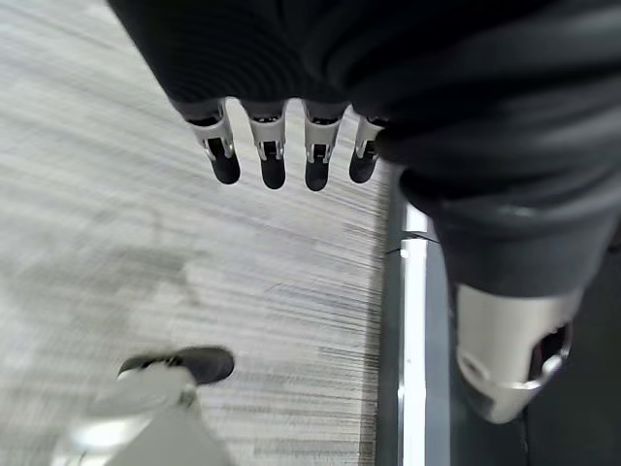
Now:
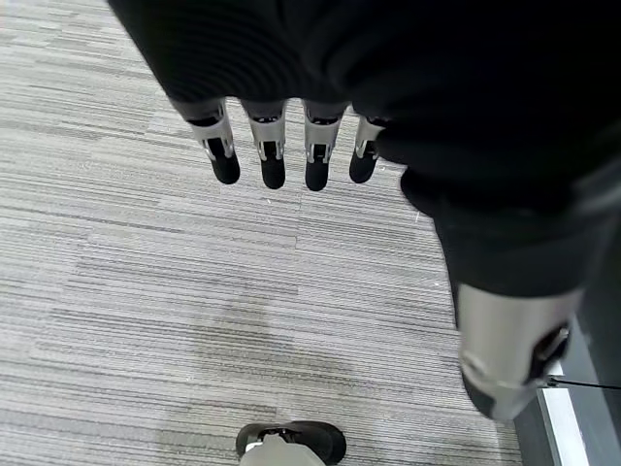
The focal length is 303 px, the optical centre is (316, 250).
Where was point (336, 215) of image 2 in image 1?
hidden
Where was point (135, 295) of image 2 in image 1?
[48, 108]
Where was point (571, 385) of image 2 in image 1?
[429, 241]
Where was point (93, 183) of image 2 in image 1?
out of view
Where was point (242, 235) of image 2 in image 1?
hidden
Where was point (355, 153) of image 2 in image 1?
on the gripper
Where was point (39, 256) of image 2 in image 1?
out of view
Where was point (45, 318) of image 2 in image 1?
out of view
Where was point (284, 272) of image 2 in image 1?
hidden
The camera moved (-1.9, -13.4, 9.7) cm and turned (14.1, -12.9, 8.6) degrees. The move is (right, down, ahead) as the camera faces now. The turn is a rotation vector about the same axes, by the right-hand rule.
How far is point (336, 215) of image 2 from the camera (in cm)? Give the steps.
Match in image 1: hidden, so can't triangulate
Depth ~ 80.9 cm
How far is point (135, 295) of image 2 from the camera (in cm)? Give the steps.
Match in image 1: (48, 108)
Lens distortion: small
With the camera's turn undone = (48, 108) rotated by (-14.1, 12.9, -8.6) degrees = (153, 233)
Shift in y = 233 - 295 = -62 px
Pixels from centre = 233 - 250 = -17 px
Depth = (focal length * move down - pixels from centre * move ahead) / shift = (303 * (-13.4) - (-17) * 9.7) / (-62) = (-4060.2 - (-164.9)) / (-62) = -3895.3 / (-62) = 62.8 cm
